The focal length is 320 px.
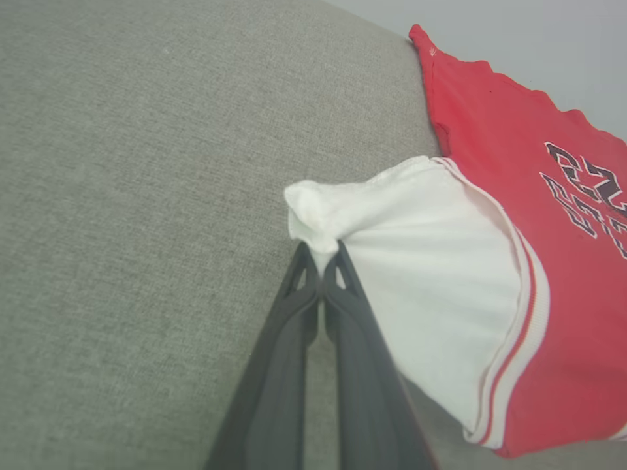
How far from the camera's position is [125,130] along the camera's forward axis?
0.179 m

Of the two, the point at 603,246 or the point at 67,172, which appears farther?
the point at 603,246

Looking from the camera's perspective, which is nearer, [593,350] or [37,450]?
[37,450]

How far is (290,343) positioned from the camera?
0.068 meters

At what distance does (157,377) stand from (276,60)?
23.2cm

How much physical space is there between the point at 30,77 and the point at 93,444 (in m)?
0.201

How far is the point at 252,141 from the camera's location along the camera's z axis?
7.75 inches

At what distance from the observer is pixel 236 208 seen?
0.173 metres

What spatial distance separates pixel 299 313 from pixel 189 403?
0.092 m

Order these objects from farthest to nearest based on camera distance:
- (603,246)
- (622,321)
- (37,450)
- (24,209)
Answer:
(603,246)
(622,321)
(24,209)
(37,450)

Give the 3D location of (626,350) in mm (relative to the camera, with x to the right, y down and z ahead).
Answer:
(184, 69, 170)

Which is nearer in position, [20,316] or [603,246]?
[20,316]

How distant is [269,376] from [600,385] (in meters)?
0.201

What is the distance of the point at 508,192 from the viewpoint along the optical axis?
225mm

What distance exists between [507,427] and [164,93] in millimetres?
263

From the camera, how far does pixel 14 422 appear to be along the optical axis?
118mm

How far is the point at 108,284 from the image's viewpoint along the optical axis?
0.143m

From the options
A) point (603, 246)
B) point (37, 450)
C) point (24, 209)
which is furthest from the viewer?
point (603, 246)

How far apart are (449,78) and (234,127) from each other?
23.2 centimetres

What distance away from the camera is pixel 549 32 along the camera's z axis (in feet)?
1.651

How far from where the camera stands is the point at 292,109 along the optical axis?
0.727ft

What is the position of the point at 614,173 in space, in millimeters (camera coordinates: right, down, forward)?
(323, -66, 309)

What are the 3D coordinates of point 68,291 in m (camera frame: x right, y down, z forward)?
(-0.104, 0.024, 0.138)
